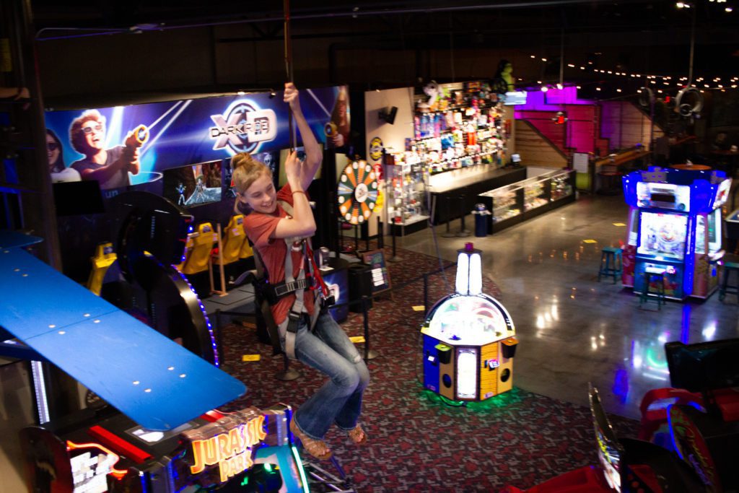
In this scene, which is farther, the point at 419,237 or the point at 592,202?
the point at 592,202

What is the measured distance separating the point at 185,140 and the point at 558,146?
14.3m

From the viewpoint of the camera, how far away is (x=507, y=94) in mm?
16734

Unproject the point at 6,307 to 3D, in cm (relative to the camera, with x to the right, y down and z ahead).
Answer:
(-150, 25, 299)

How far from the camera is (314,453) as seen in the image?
5117 millimetres

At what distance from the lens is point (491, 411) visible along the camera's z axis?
7.78m

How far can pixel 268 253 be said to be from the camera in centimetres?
459

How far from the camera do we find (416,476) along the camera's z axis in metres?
6.53

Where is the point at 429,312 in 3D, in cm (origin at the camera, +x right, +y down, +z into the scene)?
(67, 74, 809)

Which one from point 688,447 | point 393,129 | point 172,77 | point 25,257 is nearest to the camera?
point 25,257

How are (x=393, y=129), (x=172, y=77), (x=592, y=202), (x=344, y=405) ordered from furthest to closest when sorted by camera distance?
1. (x=592, y=202)
2. (x=393, y=129)
3. (x=172, y=77)
4. (x=344, y=405)

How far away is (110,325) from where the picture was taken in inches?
118

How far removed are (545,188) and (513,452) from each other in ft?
38.8

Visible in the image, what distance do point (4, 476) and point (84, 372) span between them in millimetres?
2642

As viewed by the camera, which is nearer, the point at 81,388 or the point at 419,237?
the point at 81,388

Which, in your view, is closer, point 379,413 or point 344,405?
point 344,405

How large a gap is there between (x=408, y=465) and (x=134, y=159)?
530cm

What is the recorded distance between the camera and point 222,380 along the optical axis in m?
2.81

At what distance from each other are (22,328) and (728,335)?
9.52m

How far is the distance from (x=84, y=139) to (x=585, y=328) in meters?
7.07

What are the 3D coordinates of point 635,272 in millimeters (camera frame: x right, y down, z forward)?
(4254, 416, 11570)

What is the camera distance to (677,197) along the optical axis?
11047 mm

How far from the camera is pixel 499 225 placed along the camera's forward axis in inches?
630
